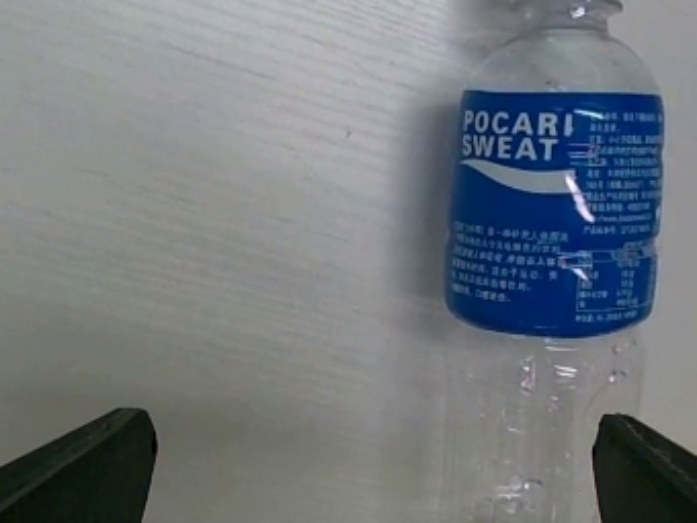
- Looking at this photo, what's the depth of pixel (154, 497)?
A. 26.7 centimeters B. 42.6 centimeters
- A
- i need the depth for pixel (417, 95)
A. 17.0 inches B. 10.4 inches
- B
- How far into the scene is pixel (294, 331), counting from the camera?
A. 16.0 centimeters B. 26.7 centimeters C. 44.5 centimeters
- B
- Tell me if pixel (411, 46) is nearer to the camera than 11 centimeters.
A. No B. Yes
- A
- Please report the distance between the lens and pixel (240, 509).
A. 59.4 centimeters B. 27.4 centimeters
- B
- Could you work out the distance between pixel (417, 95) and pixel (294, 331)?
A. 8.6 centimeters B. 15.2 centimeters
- A
